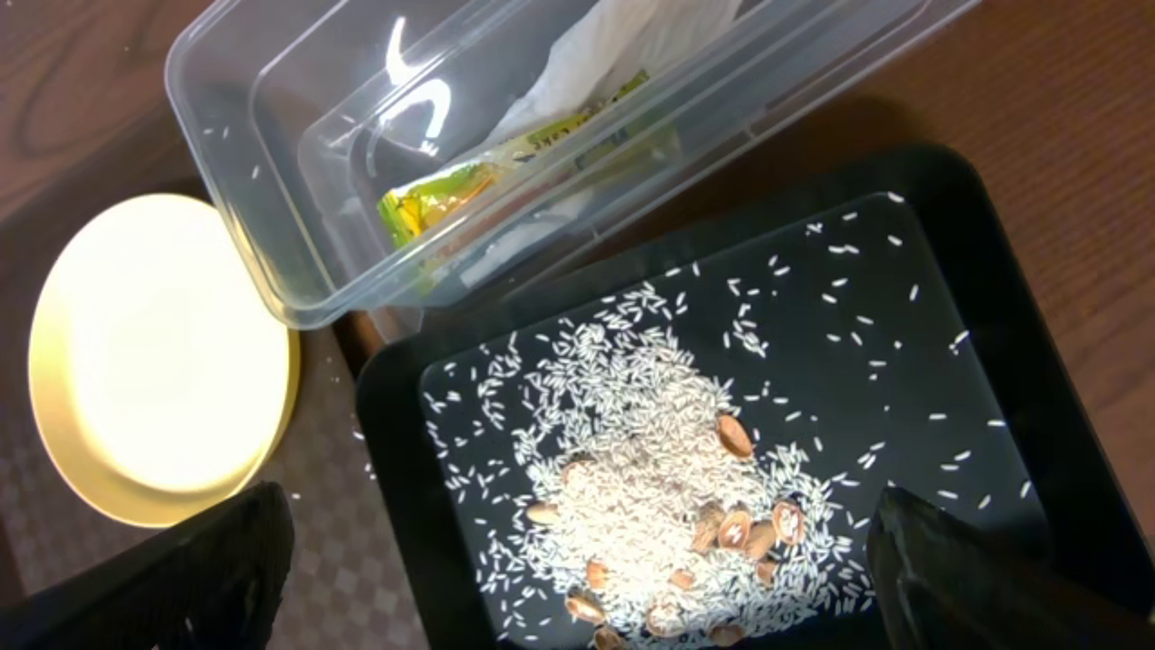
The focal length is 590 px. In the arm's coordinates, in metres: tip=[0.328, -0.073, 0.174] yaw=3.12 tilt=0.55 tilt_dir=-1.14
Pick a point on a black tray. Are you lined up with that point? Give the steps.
Black tray: at (1096, 557)
Where the gripper would land: (674, 421)
Offset right in the image ≈ 0.154 m
Offset up in the image ≈ -0.043 m
Image right, in the arm's axes = (cos(yaw), sin(yaw)) = (cos(3.12), sin(3.12)) = (-1.000, 0.022)
Image up, in the arm's axes = (-sin(yaw), cos(yaw)) = (-0.022, -1.000)
Move = offset right × image right + offset up × image up = 0.154 × (-1.000, 0.022) + (-0.043) × (-0.022, -1.000) = (-0.153, 0.046) m
Target = tip + move = (0.328, -0.073) + (-0.153, 0.046) = (0.175, -0.027) m
Length of the move = √((-0.153)² + 0.046²) = 0.160 m
Lined up (within 0.02 m)? 0.160 ≥ 0.02, so no
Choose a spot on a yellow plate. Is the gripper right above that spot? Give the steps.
Yellow plate: at (163, 351)
Where the gripper would land: (674, 421)
Offset right in the image ≈ -0.300 m
Offset up in the image ≈ 0.031 m
Image right, in the arm's axes = (cos(yaw), sin(yaw)) = (cos(3.12), sin(3.12)) = (-1.000, 0.022)
Image up, in the arm's axes = (-sin(yaw), cos(yaw)) = (-0.022, -1.000)
Move = offset right × image right + offset up × image up = -0.300 × (-1.000, 0.022) + 0.031 × (-0.022, -1.000) = (0.299, -0.038) m
Target = tip + move = (0.328, -0.073) + (0.299, -0.038) = (0.627, -0.111) m
Length of the move = √(0.299² + (-0.038)²) = 0.301 m
Lined up (within 0.02 m)? 0.301 ≥ 0.02, so no
